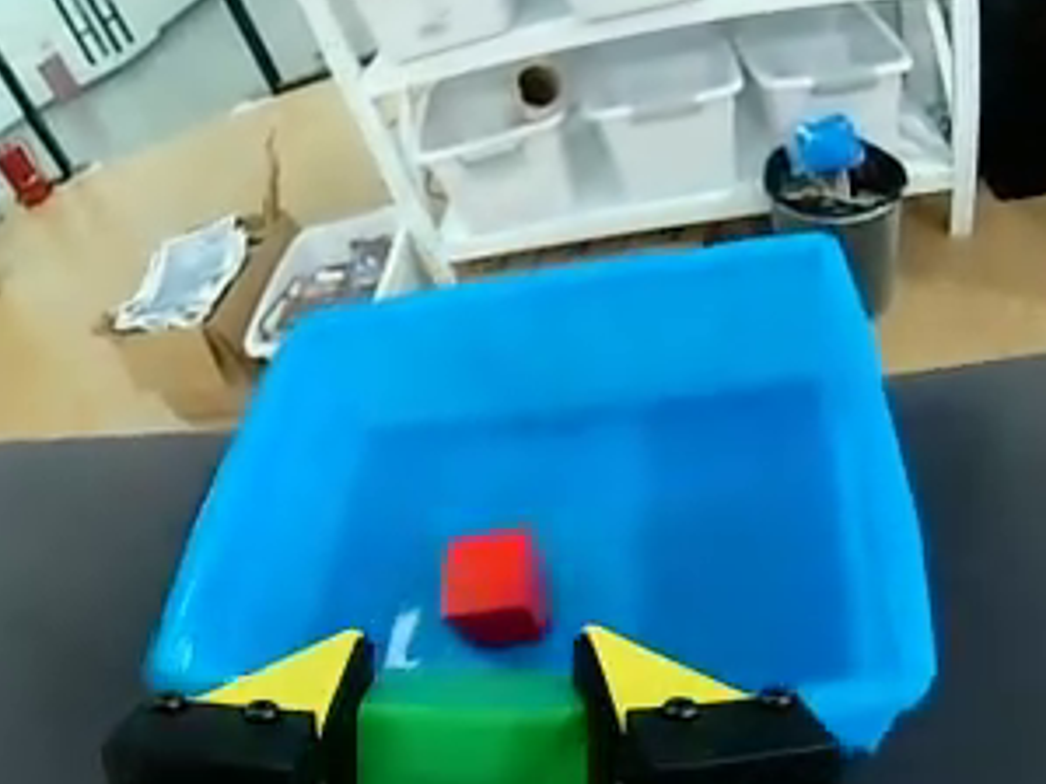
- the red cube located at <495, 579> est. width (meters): 0.03
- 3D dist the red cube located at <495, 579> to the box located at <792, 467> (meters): 0.12
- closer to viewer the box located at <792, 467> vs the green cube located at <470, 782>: green cube
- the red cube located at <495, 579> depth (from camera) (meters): 0.24
